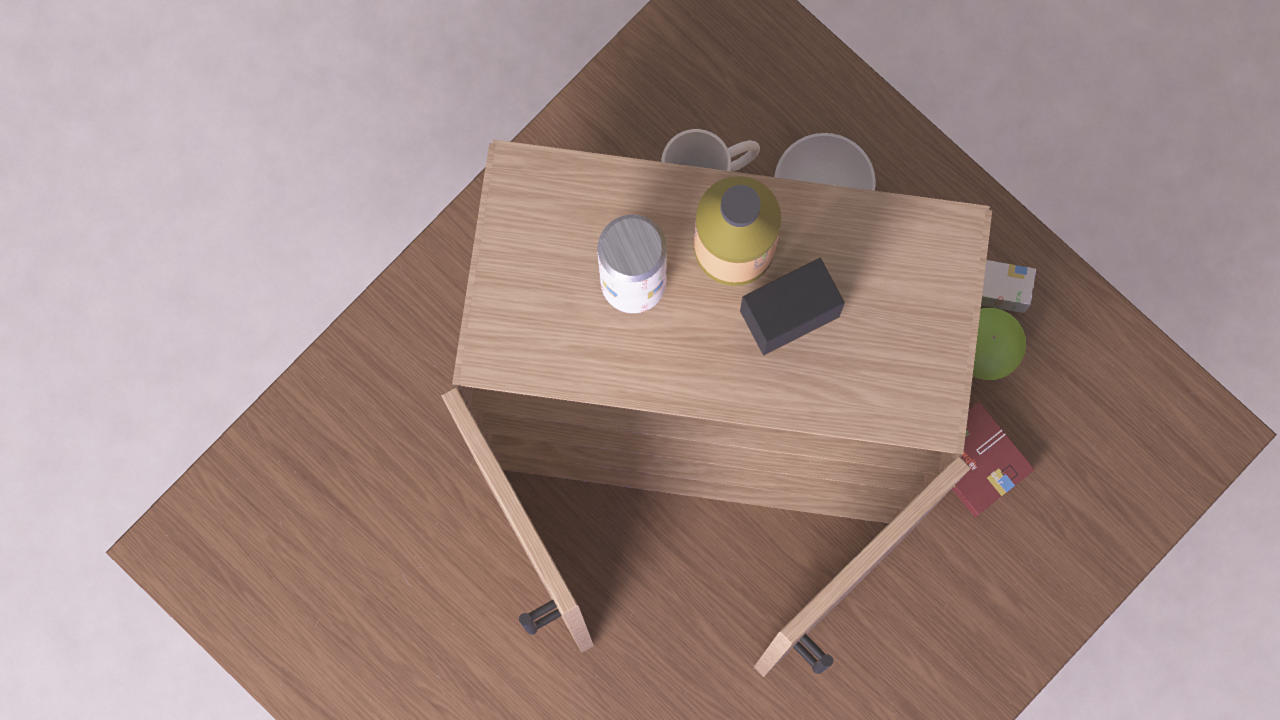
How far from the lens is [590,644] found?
2.55m

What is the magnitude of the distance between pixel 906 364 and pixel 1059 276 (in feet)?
2.00

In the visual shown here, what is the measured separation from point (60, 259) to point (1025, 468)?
159.3cm

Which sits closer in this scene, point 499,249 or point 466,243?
point 499,249

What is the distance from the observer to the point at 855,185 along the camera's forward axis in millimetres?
2668

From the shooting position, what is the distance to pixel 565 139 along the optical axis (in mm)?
2686

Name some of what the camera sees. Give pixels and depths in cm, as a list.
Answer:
- can [632, 263]: 197.2 cm

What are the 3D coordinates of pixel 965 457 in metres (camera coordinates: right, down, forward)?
(0.326, 0.098, 2.600)

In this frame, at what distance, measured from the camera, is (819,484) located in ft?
8.15

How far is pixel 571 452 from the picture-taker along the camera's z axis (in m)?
2.49

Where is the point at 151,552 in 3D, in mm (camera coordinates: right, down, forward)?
(-493, 194, 2616)

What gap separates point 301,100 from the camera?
12.000 feet

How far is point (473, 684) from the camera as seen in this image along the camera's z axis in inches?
102.05

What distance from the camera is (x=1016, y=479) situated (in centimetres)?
259.6

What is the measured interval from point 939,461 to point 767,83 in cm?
62.0

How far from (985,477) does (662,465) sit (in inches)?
13.48

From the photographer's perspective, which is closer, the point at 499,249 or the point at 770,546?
the point at 499,249

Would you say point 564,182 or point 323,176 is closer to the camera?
point 564,182
